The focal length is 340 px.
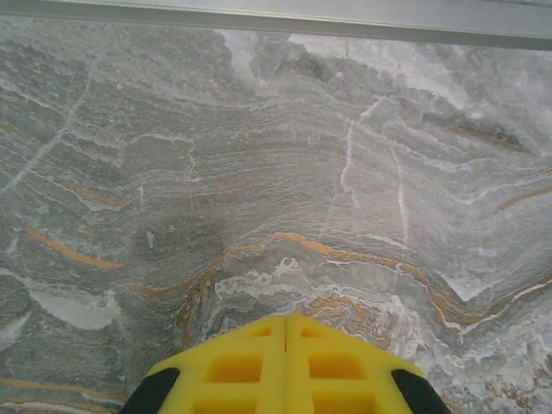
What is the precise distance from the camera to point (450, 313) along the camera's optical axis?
5.98 inches

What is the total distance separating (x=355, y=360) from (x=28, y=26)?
0.489ft

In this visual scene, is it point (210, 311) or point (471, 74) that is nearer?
point (210, 311)

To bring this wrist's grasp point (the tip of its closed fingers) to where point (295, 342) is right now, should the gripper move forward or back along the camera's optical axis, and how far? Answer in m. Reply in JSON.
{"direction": "back", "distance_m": 0.020}

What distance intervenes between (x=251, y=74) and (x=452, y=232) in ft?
0.376

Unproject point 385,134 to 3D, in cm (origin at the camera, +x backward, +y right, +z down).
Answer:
(-15.2, 4.7, -3.3)

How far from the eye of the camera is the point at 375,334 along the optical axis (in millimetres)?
141

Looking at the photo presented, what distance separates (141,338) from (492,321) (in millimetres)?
154

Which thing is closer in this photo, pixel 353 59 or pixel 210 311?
pixel 210 311

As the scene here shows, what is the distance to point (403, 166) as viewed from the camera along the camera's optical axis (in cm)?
15.3

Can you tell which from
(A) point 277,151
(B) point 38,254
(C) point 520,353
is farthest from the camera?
(C) point 520,353

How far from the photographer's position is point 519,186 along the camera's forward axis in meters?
0.170

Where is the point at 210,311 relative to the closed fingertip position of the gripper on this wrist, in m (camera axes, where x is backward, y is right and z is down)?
(-0.031, -0.027, 0.003)

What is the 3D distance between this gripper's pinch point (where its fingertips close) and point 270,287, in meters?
0.039

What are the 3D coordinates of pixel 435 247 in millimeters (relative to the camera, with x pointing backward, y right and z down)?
(-153, 71, 18)

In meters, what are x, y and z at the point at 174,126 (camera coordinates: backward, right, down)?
(-0.128, -0.040, -0.031)

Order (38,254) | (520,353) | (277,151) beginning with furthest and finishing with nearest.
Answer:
(520,353)
(277,151)
(38,254)

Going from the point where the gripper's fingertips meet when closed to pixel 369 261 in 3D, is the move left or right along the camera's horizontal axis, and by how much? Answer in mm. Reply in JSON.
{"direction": "right", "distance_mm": 37}

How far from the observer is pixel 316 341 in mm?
73

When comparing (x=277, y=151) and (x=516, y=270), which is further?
(x=516, y=270)

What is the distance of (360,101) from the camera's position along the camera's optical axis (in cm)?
15.0

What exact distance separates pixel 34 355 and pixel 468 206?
0.604ft

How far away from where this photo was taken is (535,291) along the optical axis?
0.546ft

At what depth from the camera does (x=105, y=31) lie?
12.5 cm

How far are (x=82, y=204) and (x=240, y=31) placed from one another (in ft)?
0.300

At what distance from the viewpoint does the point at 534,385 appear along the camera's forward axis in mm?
160

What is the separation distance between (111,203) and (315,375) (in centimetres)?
9.0
